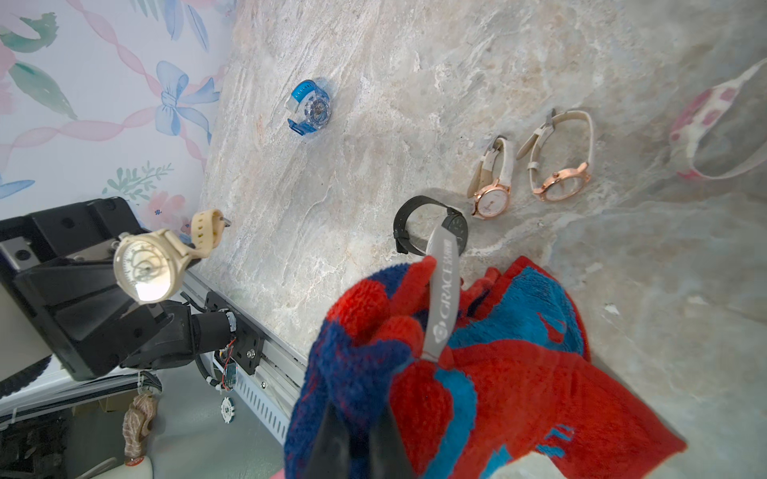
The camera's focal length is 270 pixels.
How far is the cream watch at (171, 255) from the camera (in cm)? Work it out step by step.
Physical size ≈ 2.9 cm
Endpoints: (164, 229), (180, 286)
Apparent size = √((180 − 164)² + (286 − 229)²) = 59 px
Distance = focal length × physical size / apparent size = 270 × 2.9 / 59 = 13.3 cm
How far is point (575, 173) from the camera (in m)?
0.199
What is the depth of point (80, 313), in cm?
15.2
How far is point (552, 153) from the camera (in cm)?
22.9
